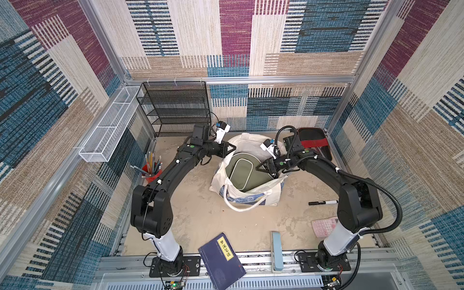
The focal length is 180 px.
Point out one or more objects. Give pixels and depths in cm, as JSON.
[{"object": "black wire mesh shelf", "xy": [182, 105], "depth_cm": 111.7}]
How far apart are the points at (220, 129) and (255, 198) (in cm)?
34.0
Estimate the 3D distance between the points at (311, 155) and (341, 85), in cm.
61.3
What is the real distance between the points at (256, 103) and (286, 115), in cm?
22.4
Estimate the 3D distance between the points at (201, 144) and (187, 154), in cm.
8.7
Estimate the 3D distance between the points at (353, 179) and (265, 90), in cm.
69.0
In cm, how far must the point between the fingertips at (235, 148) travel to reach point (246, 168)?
10.6
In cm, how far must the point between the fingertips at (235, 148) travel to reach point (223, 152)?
10.9
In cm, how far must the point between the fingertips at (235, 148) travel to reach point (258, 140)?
11.7
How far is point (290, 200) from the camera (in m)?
0.937
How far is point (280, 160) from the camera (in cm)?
77.7
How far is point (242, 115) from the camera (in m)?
1.169
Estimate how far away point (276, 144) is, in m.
0.798
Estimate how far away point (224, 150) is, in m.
0.746
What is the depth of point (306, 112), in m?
1.163
